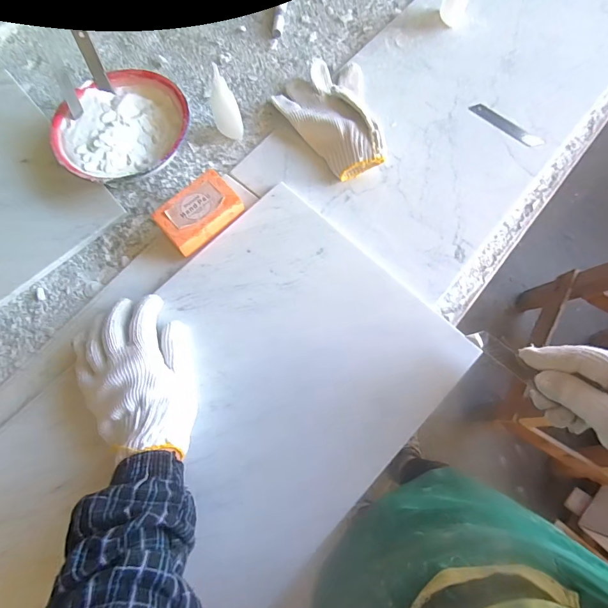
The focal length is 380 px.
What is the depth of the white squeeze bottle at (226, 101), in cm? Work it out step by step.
Opposite edges: (212, 62), (238, 140)
True size ≈ 10.2 cm
Apparent size = √((238 − 212)² + (140 − 62)²) = 82 px
Depth = focal length × true size / apparent size = 380 × 10.2 / 82 = 47.3 cm
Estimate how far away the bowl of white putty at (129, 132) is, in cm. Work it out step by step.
Opposite edges: (51, 125), (188, 125)
True size ≈ 17.7 cm
Apparent size = 188 − 51 = 137 px
Depth = focal length × true size / apparent size = 380 × 17.7 / 137 = 49.1 cm
